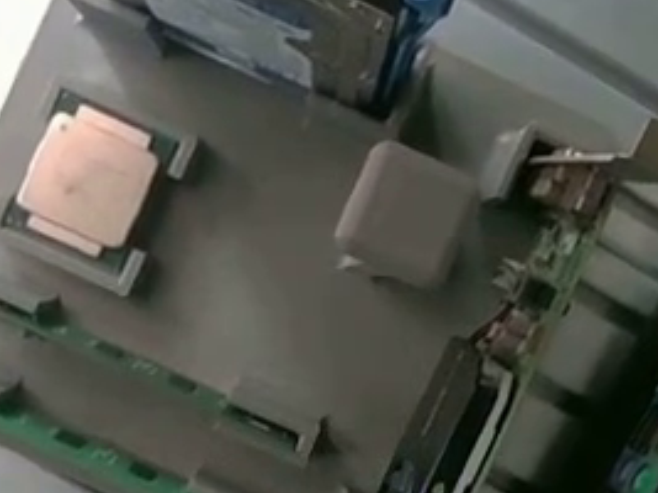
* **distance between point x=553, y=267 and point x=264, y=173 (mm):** 119
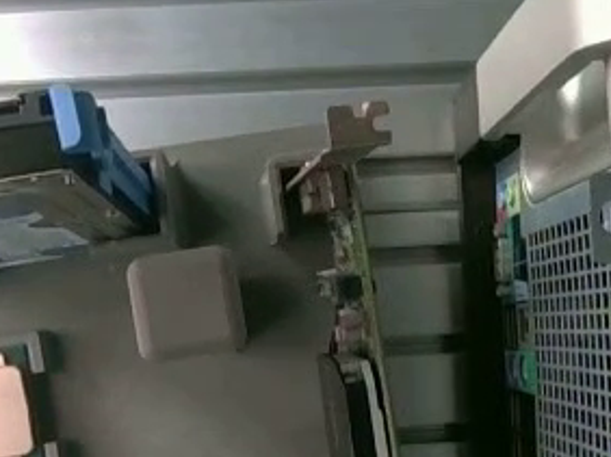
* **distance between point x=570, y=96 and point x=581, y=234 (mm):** 60
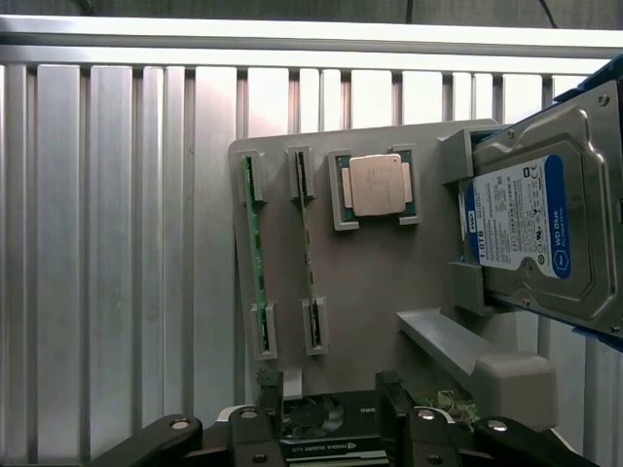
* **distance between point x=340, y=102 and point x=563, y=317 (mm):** 207
